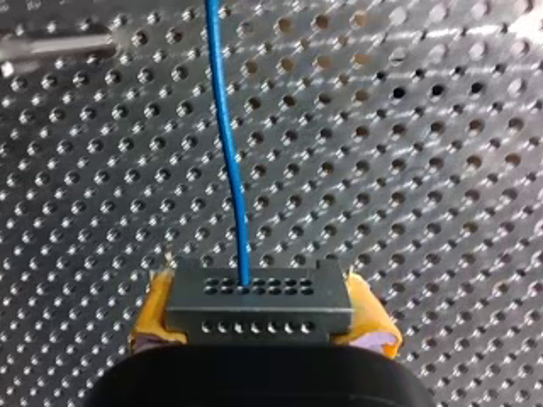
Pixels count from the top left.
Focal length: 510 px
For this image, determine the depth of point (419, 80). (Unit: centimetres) It's about 27.9 centimetres away.
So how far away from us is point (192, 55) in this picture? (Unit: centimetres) Maybe 28.8 centimetres.
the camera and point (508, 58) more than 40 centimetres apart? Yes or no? no
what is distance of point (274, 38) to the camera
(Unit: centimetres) The camera is 27.9 centimetres from point (274, 38).
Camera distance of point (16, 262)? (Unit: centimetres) 35.0 centimetres, roughly.
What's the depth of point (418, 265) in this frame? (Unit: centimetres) 31.5 centimetres from the camera.
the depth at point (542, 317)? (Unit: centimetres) Its depth is about 31.8 centimetres.
